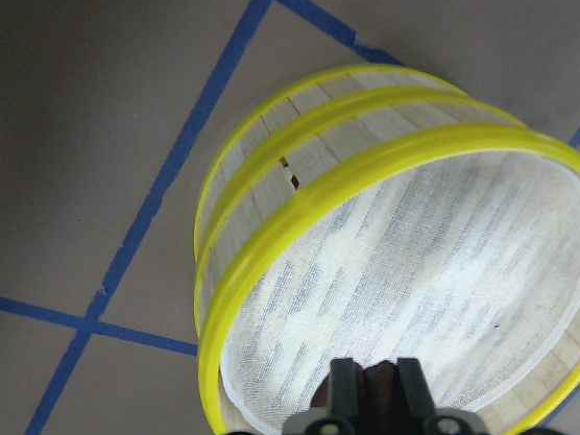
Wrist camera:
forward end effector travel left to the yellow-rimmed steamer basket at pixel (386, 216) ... 80 millimetres
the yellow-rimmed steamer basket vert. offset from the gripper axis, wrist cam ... 49 millimetres up
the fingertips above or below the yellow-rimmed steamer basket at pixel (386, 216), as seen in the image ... below
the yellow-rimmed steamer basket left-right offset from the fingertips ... 12 millimetres right
